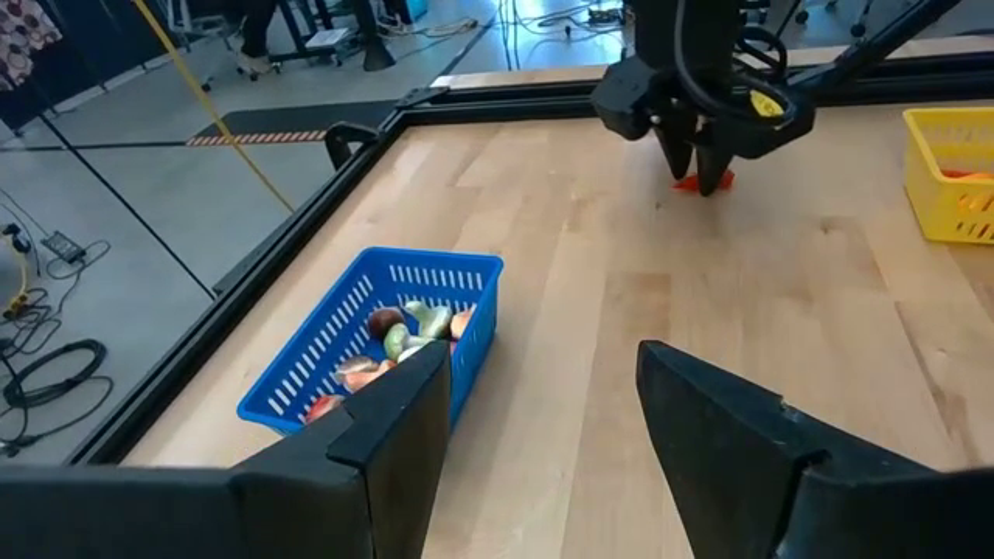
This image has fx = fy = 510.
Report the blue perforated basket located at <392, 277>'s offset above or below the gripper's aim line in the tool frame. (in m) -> Down: 0.069 meters
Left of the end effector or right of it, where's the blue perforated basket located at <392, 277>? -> Left
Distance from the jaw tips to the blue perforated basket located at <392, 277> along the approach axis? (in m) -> 0.262 meters
